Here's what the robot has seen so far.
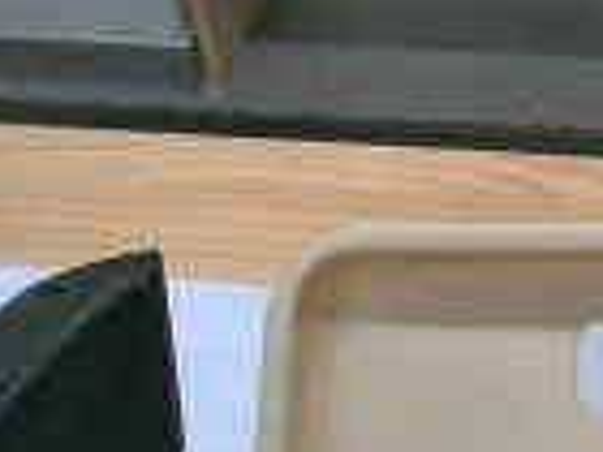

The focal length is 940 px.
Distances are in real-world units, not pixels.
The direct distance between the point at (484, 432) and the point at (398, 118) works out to 131 cm.
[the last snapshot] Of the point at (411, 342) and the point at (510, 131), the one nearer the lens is the point at (411, 342).
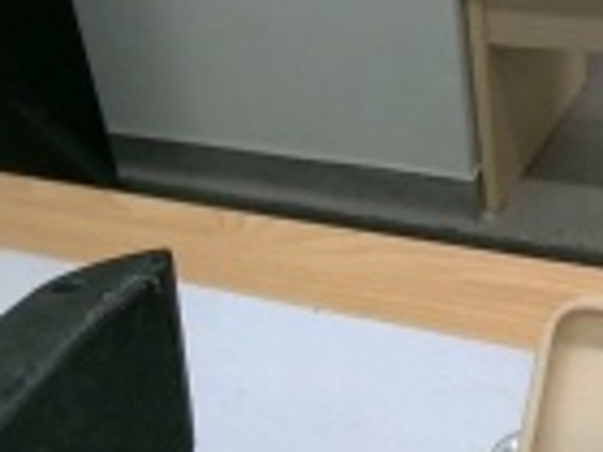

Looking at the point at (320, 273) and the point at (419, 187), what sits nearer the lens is the point at (320, 273).
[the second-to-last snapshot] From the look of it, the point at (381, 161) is 34 cm from the camera.
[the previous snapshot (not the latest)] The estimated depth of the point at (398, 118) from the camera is 142 cm.
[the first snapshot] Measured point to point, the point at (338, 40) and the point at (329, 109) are 20 cm apart.
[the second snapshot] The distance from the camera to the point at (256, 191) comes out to 187 cm.
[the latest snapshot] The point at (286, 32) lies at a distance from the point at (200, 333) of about 129 cm.
